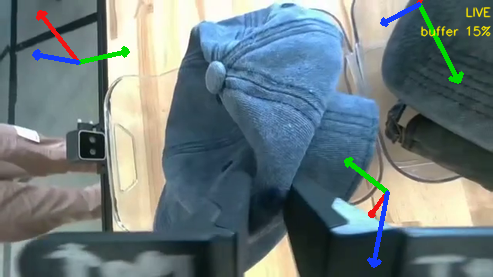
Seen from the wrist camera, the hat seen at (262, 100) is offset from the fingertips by 0.4 cm to the left.
